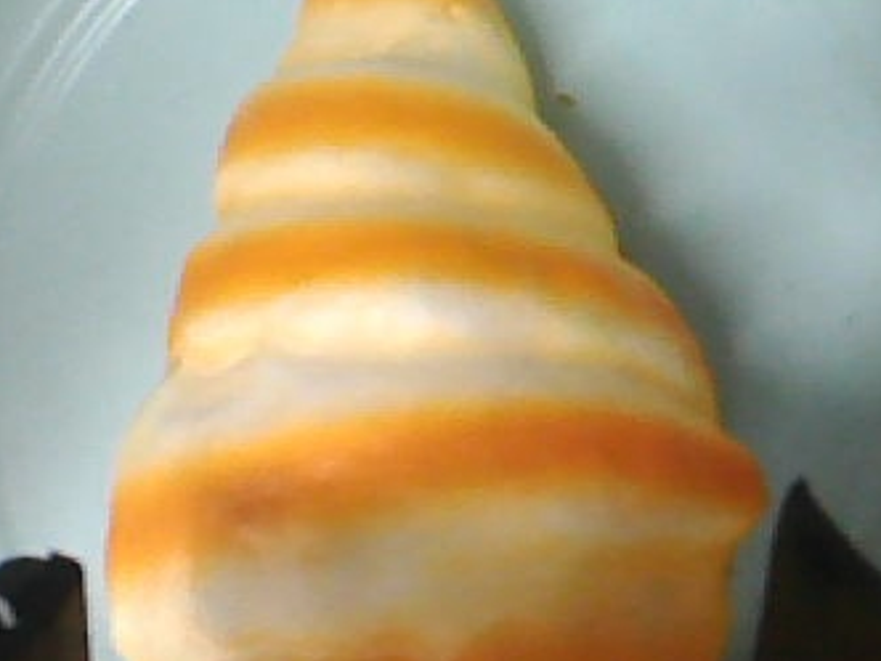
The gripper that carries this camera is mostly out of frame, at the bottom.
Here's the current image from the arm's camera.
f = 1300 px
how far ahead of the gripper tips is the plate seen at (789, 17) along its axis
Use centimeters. 8.8
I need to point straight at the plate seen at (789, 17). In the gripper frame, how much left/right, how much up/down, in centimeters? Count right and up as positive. (5.2, 4.1)
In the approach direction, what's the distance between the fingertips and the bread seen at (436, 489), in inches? 0.9
